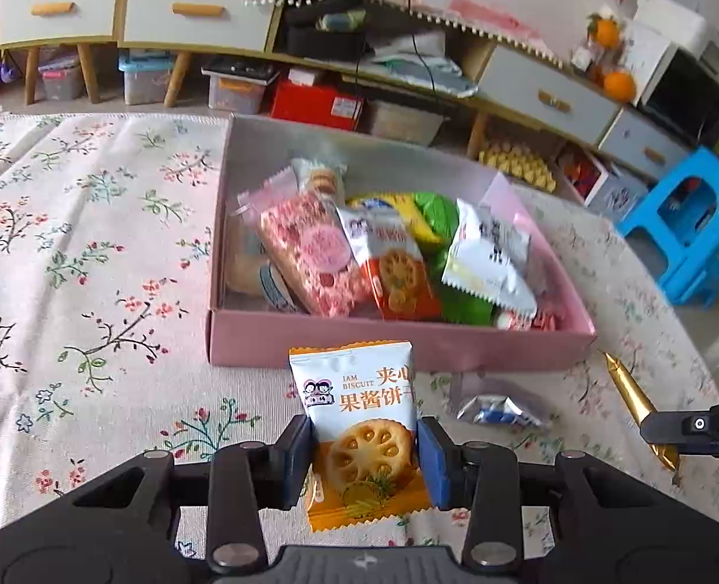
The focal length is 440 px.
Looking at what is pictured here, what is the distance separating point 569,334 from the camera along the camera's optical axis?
26.1 cm

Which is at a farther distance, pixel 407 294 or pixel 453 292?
pixel 453 292

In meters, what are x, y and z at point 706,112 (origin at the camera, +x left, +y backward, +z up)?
(-1.180, -1.049, 0.645)

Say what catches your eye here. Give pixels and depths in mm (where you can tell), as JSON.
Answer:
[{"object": "white-and-orange jam biscuit packet", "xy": [359, 425], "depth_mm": 136}, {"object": "low cabinet", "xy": [191, 13], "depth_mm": 811}, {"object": "pink box", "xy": [309, 329], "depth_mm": 207}, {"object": "blue stool", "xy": [701, 219]}, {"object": "silver packet", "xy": [495, 409], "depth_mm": 238}]

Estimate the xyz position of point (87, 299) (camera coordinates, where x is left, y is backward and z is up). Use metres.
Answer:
(0.158, -0.220, -0.001)

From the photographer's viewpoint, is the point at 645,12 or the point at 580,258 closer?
the point at 580,258

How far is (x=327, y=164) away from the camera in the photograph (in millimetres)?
332

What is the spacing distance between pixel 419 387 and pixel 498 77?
105.9 cm

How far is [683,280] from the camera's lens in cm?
110.3

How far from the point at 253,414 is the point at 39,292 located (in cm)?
15.2

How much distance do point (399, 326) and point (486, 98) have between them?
3.522 ft

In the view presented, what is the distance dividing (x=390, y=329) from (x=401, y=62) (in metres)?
0.979

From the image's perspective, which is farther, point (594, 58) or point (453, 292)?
point (594, 58)

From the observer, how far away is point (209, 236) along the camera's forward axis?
0.923 feet

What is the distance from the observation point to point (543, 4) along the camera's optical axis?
1077 millimetres

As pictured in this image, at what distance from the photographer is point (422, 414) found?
24.0 cm

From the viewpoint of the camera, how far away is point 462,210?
287mm

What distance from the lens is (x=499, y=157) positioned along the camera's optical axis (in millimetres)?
1277
